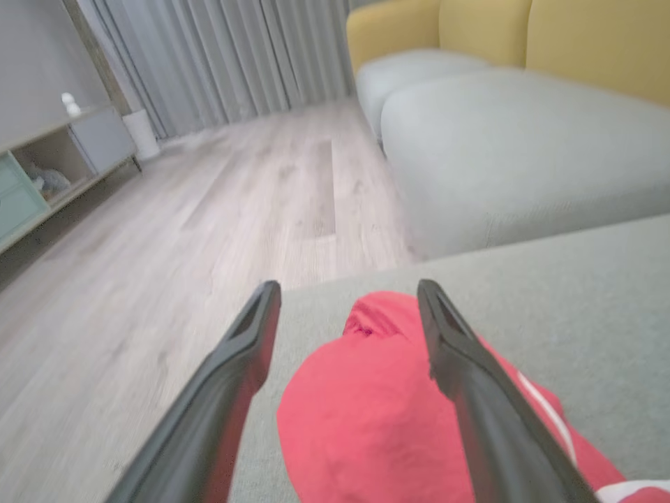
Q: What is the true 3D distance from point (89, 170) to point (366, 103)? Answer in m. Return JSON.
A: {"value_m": 1.73}
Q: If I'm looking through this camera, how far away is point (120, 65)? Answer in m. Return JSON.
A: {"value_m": 3.14}
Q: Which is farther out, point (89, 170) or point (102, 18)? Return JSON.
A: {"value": "point (102, 18)"}
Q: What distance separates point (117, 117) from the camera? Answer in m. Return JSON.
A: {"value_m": 2.41}
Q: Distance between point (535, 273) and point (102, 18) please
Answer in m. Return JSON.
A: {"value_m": 3.96}
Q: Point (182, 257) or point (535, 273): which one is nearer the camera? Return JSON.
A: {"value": "point (535, 273)"}
